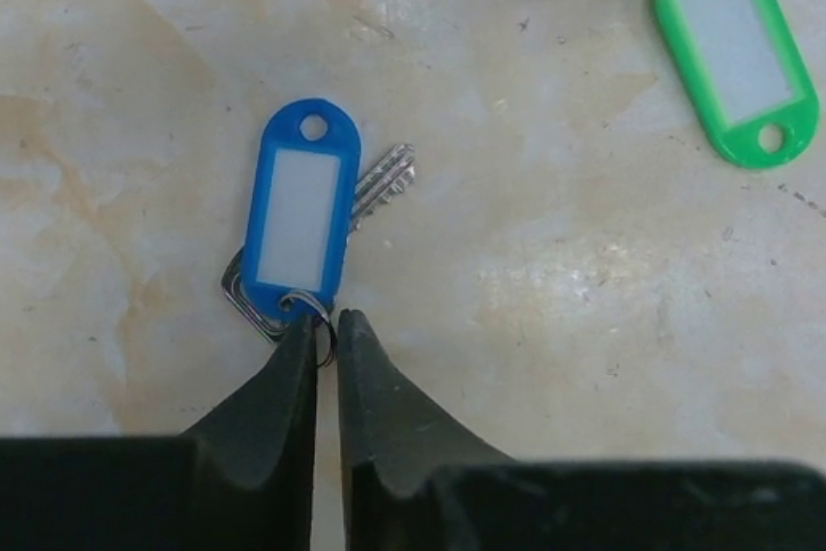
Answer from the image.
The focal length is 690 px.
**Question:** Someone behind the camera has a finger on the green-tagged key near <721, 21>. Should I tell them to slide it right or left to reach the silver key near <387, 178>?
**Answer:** left

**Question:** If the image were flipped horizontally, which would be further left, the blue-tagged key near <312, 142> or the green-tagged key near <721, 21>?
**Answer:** the green-tagged key

